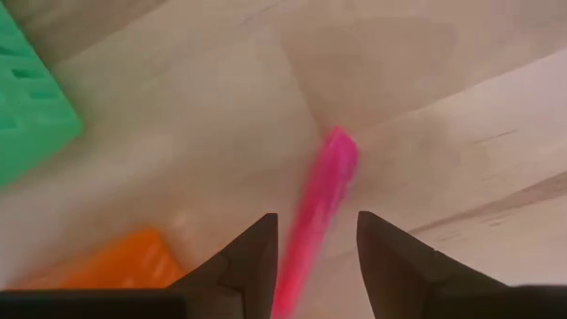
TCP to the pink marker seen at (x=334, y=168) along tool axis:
0.4 in
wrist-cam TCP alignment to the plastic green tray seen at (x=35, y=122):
Left 3.3 in, up 1.5 in
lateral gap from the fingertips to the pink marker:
Right 0.2 in
